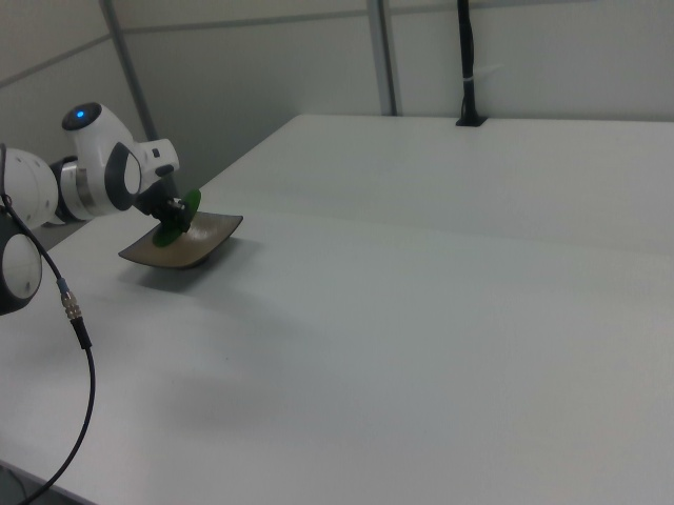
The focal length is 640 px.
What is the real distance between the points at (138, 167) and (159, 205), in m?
0.172
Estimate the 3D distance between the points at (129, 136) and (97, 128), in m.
0.076
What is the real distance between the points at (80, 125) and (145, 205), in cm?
22.4
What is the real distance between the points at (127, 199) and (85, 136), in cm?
11.7
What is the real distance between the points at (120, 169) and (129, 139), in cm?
8.8
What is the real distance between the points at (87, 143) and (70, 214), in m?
0.118
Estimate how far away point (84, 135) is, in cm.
101.2
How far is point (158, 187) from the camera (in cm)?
119.4
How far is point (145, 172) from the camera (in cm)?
113.3
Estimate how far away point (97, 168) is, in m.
1.007
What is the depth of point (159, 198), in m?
1.205
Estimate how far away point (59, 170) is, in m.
1.025
